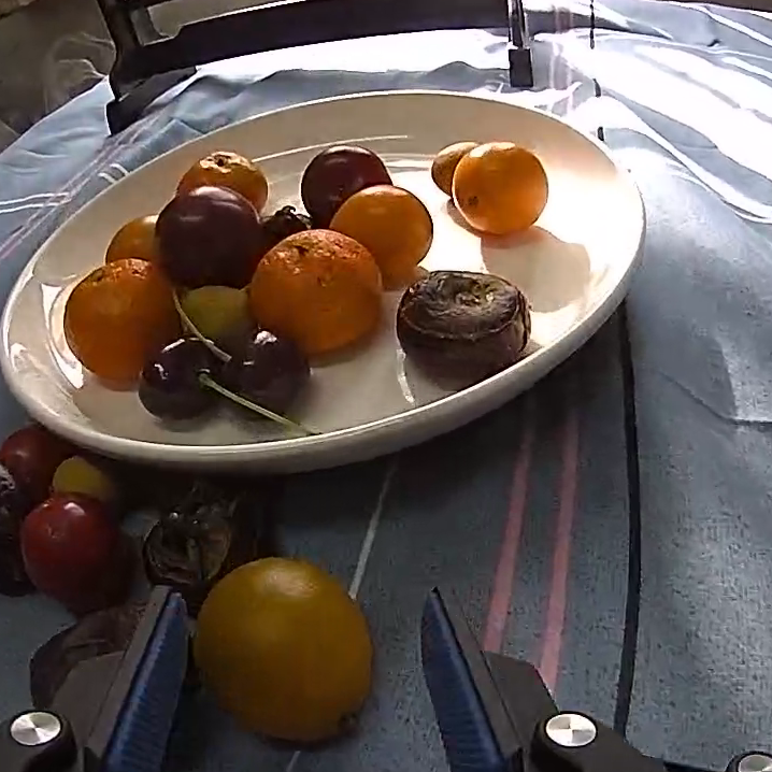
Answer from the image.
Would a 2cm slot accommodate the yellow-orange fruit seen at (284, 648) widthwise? no
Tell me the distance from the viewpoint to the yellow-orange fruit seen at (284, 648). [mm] 129
